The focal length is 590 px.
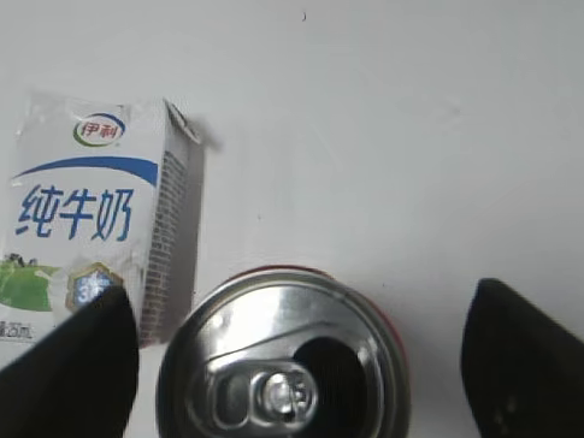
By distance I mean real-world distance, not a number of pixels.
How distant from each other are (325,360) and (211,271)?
0.503ft

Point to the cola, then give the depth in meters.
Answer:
[283,400], 0.123 meters

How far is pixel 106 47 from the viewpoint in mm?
291

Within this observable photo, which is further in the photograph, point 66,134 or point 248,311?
point 66,134

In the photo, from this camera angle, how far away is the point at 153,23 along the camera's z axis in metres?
0.29

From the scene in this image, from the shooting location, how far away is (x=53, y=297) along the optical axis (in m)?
0.23

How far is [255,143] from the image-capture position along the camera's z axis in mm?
279

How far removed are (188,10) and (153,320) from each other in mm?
152

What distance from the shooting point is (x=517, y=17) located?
280mm

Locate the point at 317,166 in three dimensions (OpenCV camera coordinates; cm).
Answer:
(1.2, -2.5, 27.6)

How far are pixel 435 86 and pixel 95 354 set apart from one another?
0.724ft

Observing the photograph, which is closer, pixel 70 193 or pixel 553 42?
pixel 70 193

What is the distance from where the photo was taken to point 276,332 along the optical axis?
0.13 metres

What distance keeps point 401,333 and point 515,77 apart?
0.431 feet

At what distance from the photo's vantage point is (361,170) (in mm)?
274

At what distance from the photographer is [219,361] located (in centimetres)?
12.6

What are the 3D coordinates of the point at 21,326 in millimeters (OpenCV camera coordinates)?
(-102, 41, 229)

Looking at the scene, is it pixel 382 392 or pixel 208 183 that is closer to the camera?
pixel 382 392
